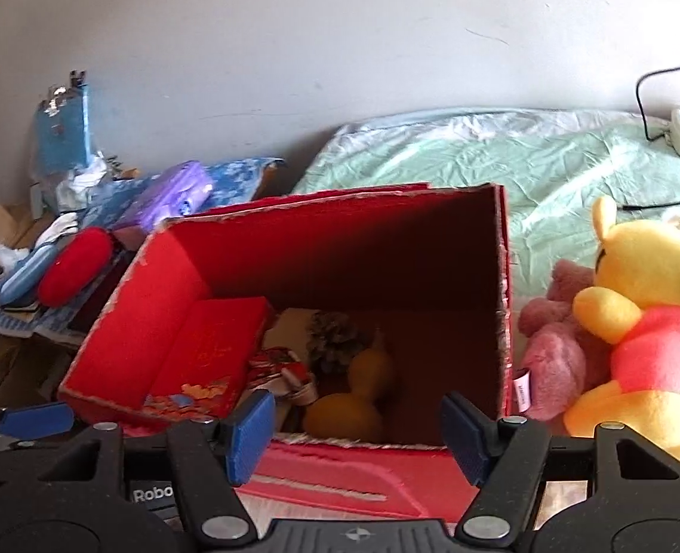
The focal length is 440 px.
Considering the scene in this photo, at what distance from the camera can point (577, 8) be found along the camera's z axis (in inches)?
18.14

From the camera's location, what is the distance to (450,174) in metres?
0.543

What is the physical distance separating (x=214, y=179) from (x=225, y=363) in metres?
0.471

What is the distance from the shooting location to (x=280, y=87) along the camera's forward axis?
2.393 ft

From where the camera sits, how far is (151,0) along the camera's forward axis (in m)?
0.658

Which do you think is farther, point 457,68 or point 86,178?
point 86,178

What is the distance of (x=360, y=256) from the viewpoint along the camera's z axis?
367 mm

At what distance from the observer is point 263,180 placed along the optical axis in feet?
2.320

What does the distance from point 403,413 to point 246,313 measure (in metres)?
0.166

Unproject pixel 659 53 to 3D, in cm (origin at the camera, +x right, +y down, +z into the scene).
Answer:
(44.1, -31.9, 44.7)

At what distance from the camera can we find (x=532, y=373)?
23.0cm

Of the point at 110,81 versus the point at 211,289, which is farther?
the point at 110,81

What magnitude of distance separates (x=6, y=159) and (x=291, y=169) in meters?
1.129

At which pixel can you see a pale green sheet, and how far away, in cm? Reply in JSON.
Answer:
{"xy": [536, 171], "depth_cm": 50.3}

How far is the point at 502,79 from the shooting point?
1.914ft

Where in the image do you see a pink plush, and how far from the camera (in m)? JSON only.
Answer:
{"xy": [557, 362], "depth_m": 0.224}

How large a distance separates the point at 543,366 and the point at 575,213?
278 mm

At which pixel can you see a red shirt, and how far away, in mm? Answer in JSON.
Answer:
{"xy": [649, 332], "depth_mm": 210}

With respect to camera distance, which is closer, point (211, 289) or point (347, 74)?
point (211, 289)

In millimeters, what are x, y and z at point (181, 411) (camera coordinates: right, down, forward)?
(-130, 109, 336)
